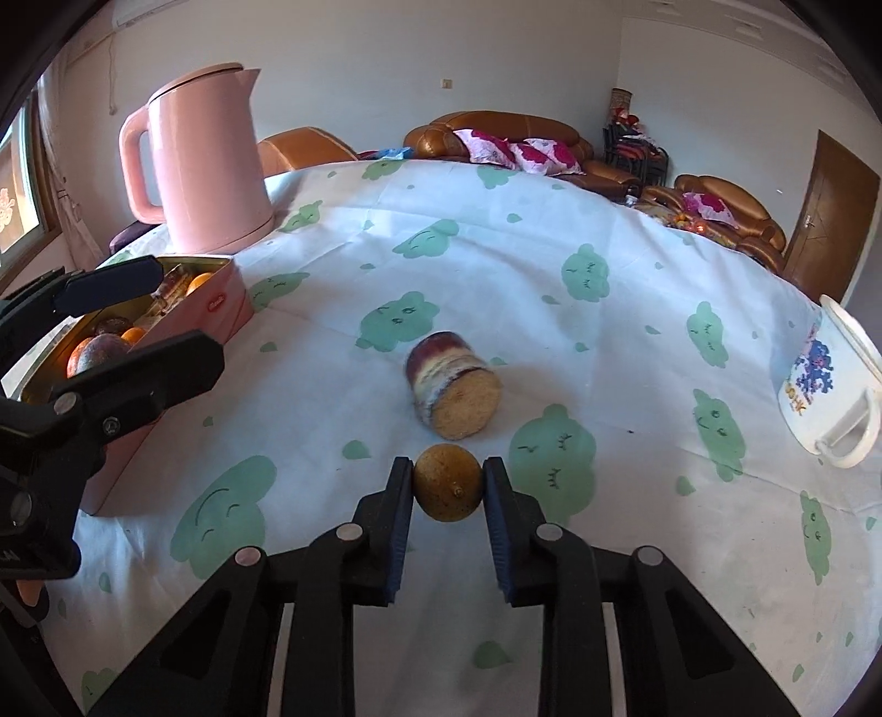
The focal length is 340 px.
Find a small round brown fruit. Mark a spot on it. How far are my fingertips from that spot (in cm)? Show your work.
Where the fingertips would meet: pixel (447, 473), depth ≈ 12.9 cm
Small round brown fruit: pixel (448, 490), depth ≈ 10.5 cm
Forward = object depth − fingertip depth = 10.5 − 12.9 = -2.4 cm
Right of the fingertips ≈ 0.0 cm
Down from the fingertips ≈ -0.1 cm
Distance = √(forward² + right² + down²) = √((-2.4)² + 0.0² + (-0.1)²) = 2.4 cm
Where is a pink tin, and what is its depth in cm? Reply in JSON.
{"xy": [218, 306], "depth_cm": 18.7}
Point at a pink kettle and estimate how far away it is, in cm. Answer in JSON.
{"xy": [204, 160], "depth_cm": 22.7}
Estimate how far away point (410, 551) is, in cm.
11.8
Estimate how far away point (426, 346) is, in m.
0.15
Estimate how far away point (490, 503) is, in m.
0.10
